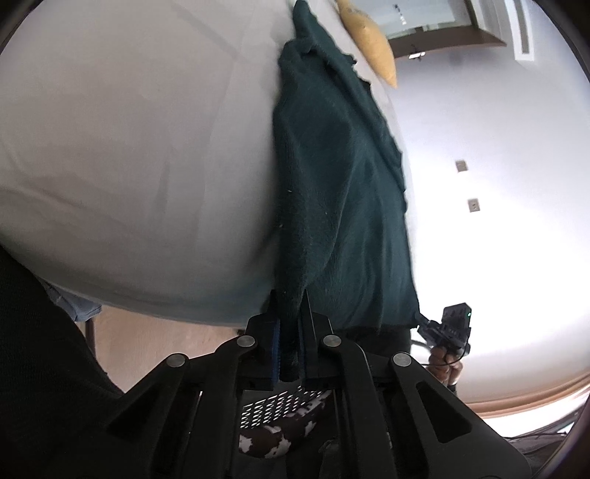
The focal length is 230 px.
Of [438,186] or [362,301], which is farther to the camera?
[438,186]

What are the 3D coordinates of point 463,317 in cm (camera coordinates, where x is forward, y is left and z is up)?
(34.4, -35.7, -15.6)

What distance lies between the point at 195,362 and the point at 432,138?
7.803ft

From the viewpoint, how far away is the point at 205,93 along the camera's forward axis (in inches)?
3.67

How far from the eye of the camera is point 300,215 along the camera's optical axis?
122 millimetres

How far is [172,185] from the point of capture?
3.29 inches

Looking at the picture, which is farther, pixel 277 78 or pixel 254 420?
pixel 254 420

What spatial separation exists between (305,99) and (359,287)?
17.3 cm

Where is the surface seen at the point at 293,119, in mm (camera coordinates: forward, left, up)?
(147, -4, 86)

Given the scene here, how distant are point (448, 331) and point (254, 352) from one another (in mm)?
457

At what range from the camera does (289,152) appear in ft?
0.426

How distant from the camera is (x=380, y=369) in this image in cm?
6.5

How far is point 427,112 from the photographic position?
1.731 m

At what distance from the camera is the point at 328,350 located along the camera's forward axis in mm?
74

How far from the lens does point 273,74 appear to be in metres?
0.143

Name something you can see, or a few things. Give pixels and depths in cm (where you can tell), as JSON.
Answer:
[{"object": "white bed", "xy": [129, 147]}, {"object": "yellow pillow", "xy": [372, 48]}, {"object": "mesh basket", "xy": [284, 405]}, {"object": "dark green knit garment", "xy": [339, 177], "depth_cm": 17.5}]

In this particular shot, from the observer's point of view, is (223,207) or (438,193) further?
(438,193)

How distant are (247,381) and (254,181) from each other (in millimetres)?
94
